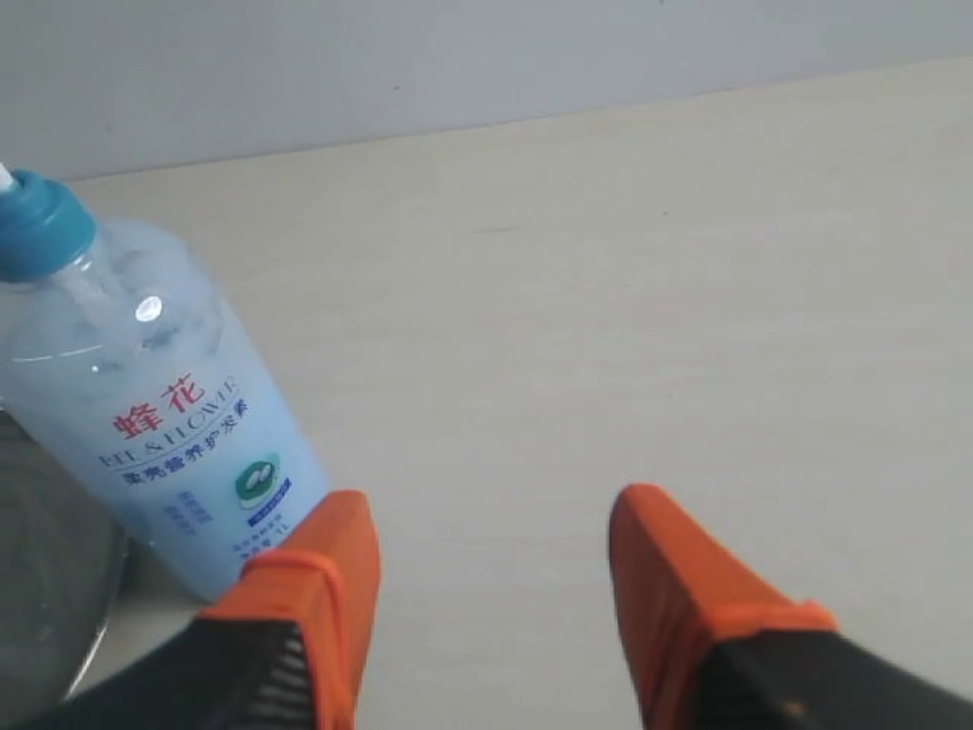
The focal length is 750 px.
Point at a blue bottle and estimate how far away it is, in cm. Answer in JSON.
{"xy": [160, 412], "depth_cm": 26.2}
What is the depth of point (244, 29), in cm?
57.3
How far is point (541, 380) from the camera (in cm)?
44.3
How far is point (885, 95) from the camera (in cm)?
57.8
